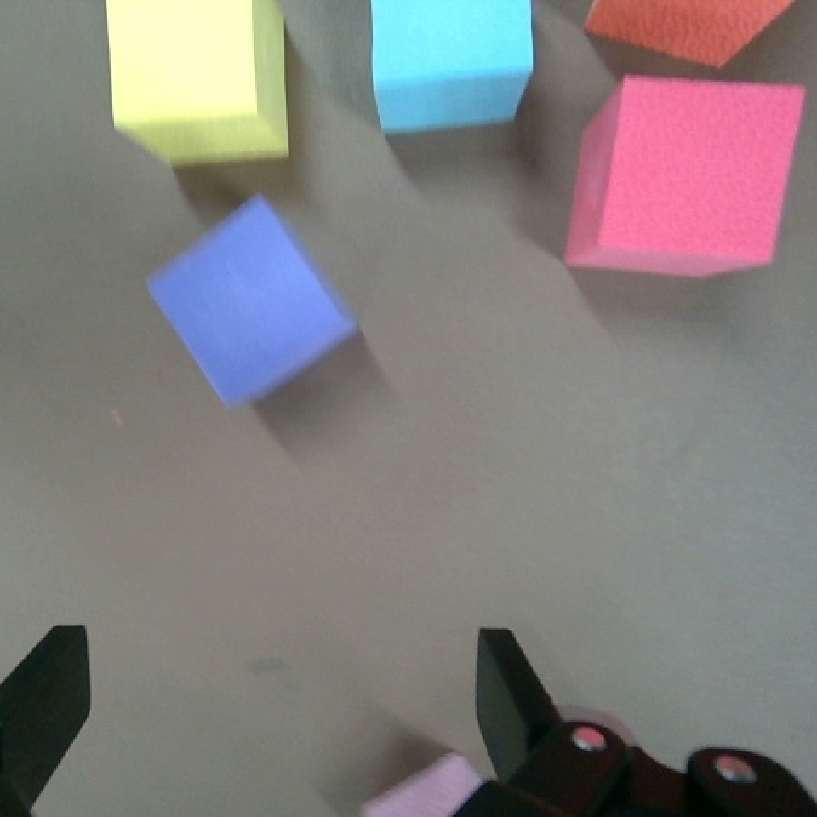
Would moving the gripper 2 in in its pointing direction leave it still before the purple block seen at [251, 298]? (yes/no)
=> Yes.
Is the pink block seen at [428, 785] still farther away than 4 in along the line the tool tip is pointing? (yes/no)
=> Yes.
As seen by the hand camera, should the hand move up or down to line up on the pink block seen at [428, 785]?
=> Down.
Is the pink block seen at [428, 785] left or right of the gripper, and by how much?
=> 2.5 in right.
